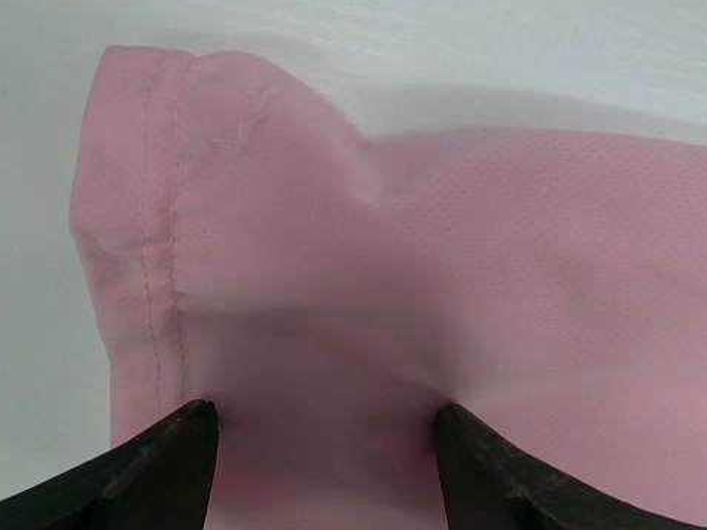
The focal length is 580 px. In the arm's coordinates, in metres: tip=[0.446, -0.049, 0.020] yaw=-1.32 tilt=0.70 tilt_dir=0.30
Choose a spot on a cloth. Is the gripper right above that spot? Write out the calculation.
Cloth: at (609, 295)
Going straight down, the gripper lands at: (325, 410)
Offset right in the picture ≈ 0.068 m
Offset up in the picture ≈ 0.030 m
Picture right, in the arm's axes = (cos(yaw), sin(yaw)) = (cos(-1.32), sin(-1.32)) = (0.248, -0.969)
Picture up, in the arm's axes = (-sin(yaw), cos(yaw)) = (0.969, 0.248)
Move = offset right · picture right + offset up · picture up = 0.068 · (0.248, -0.969) + 0.030 · (0.969, 0.248) = (0.046, -0.058) m
Target = tip + move = (0.446, -0.049) + (0.046, -0.058) = (0.492, -0.107) m
Length of the move = √(0.046² + (-0.058)²) = 0.074 m
Lined up (within 0.02 m)? 0.074 ≥ 0.02, so no
